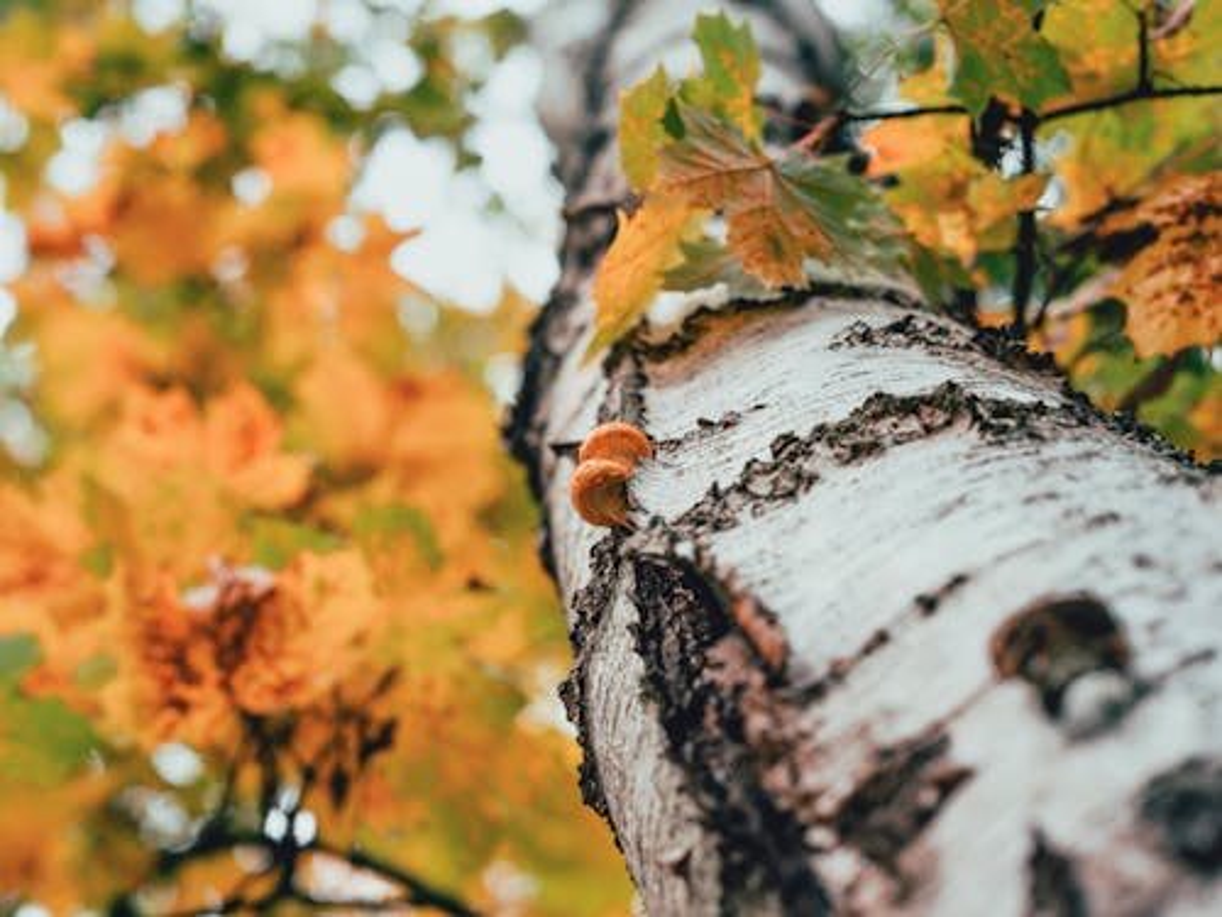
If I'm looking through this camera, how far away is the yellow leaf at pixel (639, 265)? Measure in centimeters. Roughly 48.7 centimeters.
